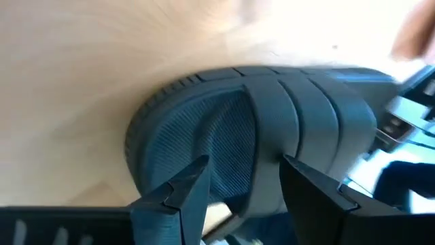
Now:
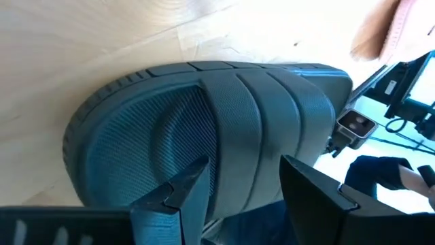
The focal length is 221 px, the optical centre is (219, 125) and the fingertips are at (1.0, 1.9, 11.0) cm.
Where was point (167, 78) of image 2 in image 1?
[214, 83]
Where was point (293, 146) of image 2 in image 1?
[329, 152]
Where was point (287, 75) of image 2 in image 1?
[328, 81]
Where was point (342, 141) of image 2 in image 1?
[376, 145]
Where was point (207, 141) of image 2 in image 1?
[246, 143]
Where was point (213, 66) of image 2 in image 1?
[256, 71]
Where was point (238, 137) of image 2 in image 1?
[275, 140]
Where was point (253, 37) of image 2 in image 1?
[294, 41]
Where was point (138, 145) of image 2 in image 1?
[187, 145]
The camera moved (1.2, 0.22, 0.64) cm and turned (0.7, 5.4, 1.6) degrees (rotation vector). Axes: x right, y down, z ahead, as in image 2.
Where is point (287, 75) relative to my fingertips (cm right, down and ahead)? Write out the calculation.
In image 1: (328, 81)
Lens distortion: small
With the camera's turn undone = (328, 81) rotated by (-0.7, -5.4, -1.6) degrees = (302, 83)
Shift in x = 302 - 287 = 15 px
Pixels from centre = 302 - 219 = 83 px
Depth = (focal length * move right - pixels from centre * move ahead) / shift = (221 * 1.2 - 83 * 0.64) / 15 = (265.2 - 53.12) / 15 = 212.08 / 15 = 14.1 cm
Right of the camera = (x - centre x) * depth / focal length = (287 - 219) * 14.1 / 221 = 4.3 cm
Down from the camera = (y - centre y) * depth / focal length = (75 - 125) * 14.1 / 221 = -3.2 cm
From the fingertips = (right, down, depth) - fingertips = (4.3, -3.2, 14.1) - (1.0, 1.9, 11.0) = (3.3, -5.1, 3.1) cm
Is that point where the fingertips would close? no
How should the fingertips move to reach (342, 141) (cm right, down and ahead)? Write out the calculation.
In image 1: (376, 145)
Lens distortion: small
With the camera's turn undone = (376, 145) rotated by (-0.7, -5.4, -1.6) degrees = (347, 143)
Shift in x = 347 - 342 = 5 px, too small to triangulate
Depth by eye: about 31.0 cm
Right of the camera: about 17.4 cm
Down from the camera: about 2.3 cm
From the fingertips = (right, down, depth) - fingertips = (17.4, 2.3, 31.0) - (1.0, 1.9, 11.0) = (16.4, 0.4, 20.0) cm
Is that point where the fingertips would close? no
